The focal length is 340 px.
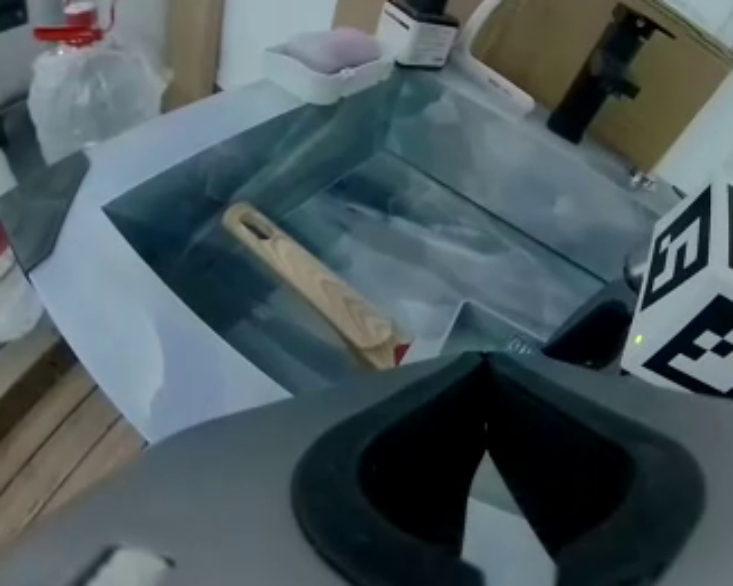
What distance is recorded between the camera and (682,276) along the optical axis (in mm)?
99

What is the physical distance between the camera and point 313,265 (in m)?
0.255

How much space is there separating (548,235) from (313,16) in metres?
0.590

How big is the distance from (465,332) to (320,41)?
30.1 cm

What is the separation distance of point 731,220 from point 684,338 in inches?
2.11

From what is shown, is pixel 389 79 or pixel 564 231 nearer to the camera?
pixel 389 79

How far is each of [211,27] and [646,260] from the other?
0.969 metres

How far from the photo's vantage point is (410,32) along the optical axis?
0.926 ft

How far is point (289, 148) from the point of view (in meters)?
0.280

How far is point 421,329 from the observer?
12.42 inches

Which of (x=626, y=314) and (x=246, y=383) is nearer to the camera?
(x=246, y=383)

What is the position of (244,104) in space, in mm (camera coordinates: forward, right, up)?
(238, -101, 136)

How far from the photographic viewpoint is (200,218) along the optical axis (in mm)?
248

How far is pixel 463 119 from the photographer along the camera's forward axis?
0.349 meters

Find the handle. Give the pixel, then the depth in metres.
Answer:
(318, 294), 0.247 metres

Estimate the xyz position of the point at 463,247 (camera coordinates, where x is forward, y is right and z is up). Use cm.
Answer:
(38.5, 11.2, 5.1)

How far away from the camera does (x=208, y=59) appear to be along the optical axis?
0.731 m

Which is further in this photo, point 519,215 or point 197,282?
point 519,215
